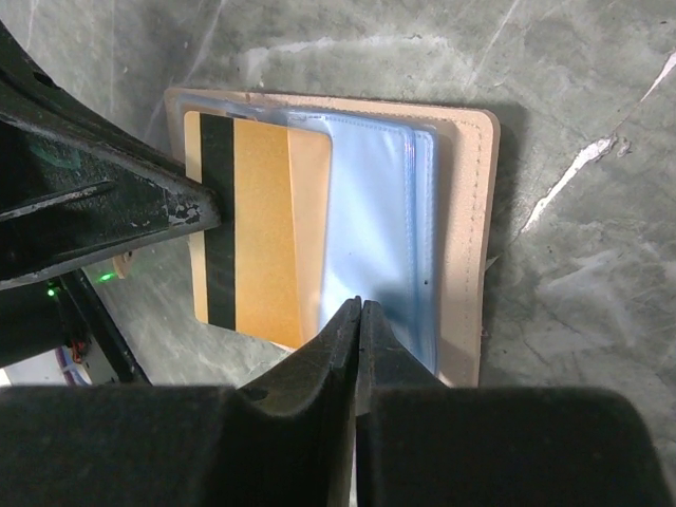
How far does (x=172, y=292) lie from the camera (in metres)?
0.28

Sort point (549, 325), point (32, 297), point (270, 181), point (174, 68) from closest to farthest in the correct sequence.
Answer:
point (549, 325) < point (270, 181) < point (174, 68) < point (32, 297)

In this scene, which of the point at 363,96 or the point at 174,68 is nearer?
the point at 363,96

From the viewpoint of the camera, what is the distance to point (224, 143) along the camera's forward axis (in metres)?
0.17

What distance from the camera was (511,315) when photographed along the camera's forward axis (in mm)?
124

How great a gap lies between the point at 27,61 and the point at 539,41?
0.18 meters

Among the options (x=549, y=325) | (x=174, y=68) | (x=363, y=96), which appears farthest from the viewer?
(x=174, y=68)

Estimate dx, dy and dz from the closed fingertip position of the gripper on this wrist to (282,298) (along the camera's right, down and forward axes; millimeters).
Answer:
(-28, -1, 27)

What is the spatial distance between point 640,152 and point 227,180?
13.2 cm

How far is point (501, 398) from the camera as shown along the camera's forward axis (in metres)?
0.03

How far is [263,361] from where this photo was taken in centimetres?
22.6

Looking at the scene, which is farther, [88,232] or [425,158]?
[88,232]

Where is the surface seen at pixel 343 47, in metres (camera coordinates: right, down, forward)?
(0.002, -0.063, 0.140)

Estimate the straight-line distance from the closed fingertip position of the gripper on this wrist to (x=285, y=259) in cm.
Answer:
3.7

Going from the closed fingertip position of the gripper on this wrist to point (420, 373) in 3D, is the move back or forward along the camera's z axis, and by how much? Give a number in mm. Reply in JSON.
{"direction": "back", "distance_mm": 65}

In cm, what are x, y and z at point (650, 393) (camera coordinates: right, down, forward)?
(7.5, 3.4, 10.3)

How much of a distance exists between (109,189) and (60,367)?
40.5cm

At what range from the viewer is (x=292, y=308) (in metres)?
0.17

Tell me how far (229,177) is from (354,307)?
7.2 centimetres

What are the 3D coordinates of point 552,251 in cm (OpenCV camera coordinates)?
(5.4, 0.0, 11.1)

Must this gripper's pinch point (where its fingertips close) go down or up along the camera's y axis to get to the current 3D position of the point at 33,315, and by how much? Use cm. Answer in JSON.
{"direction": "down", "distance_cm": 3.0}

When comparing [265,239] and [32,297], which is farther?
[32,297]

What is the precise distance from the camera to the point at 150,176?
6.48 inches

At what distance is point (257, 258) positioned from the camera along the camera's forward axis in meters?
0.18

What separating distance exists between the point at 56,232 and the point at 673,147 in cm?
19.3

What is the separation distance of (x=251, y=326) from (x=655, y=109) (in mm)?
153

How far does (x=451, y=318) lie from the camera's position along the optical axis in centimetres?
13.2
